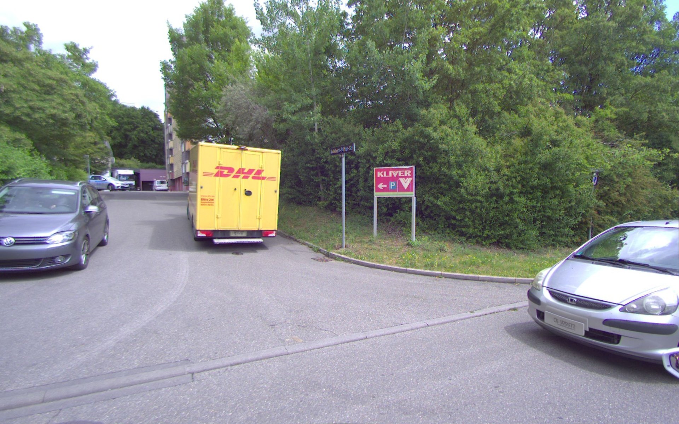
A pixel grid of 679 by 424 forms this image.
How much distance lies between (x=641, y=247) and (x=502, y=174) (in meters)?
4.89

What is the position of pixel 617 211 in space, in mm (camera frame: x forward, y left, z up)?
(13072, -10339, 111)

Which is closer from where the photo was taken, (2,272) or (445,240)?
(2,272)

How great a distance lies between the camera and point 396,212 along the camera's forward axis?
11.5 meters

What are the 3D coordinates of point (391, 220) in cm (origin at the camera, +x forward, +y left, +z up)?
(1155, -163, -20)

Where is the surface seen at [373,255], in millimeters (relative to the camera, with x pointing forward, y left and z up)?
(8684, -785, -991)

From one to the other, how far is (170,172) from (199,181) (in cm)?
5984

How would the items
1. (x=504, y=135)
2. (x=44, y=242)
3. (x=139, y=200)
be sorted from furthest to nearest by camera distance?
(x=139, y=200) > (x=504, y=135) > (x=44, y=242)

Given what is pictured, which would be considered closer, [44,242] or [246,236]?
[44,242]

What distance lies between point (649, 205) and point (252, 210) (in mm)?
16367

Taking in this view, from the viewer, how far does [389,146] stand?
10548mm

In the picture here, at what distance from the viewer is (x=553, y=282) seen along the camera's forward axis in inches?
179

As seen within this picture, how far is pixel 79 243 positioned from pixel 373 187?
687 centimetres

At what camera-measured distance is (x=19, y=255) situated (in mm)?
5737

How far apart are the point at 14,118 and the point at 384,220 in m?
13.6

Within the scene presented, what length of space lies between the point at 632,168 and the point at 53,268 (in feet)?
55.7

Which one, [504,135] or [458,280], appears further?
[504,135]

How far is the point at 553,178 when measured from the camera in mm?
10066

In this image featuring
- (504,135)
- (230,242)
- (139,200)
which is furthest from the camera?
(139,200)

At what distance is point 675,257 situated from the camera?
4.87 m

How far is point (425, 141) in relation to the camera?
10.4 m

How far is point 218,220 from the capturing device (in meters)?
8.66

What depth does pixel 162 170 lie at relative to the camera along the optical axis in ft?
240
